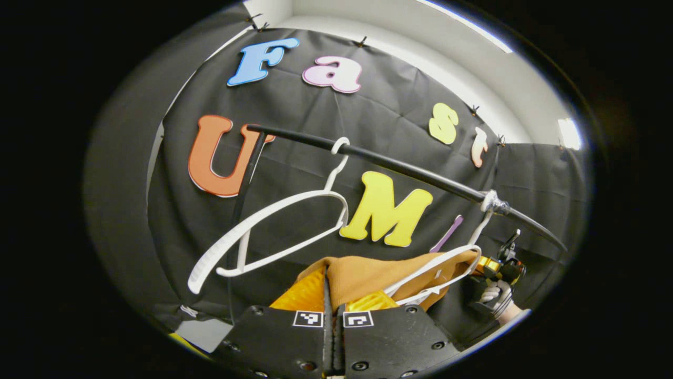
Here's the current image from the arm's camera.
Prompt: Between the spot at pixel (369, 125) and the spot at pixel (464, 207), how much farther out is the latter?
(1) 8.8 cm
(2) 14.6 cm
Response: 2

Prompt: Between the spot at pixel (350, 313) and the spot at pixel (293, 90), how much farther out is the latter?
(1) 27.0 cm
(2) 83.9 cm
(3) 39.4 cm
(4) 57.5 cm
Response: 3

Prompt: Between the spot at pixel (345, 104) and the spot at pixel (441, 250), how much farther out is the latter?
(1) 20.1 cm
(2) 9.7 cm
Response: 1

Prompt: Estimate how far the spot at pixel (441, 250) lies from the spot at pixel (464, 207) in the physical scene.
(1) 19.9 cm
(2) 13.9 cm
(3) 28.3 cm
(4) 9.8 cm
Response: 3

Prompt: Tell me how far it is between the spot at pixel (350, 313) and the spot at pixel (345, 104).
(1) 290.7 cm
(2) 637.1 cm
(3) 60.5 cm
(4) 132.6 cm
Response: 3

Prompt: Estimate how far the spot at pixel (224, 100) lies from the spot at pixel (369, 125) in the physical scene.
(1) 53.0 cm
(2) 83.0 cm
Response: 1

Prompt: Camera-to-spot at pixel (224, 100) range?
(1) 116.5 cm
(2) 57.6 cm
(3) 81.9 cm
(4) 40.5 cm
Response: 4

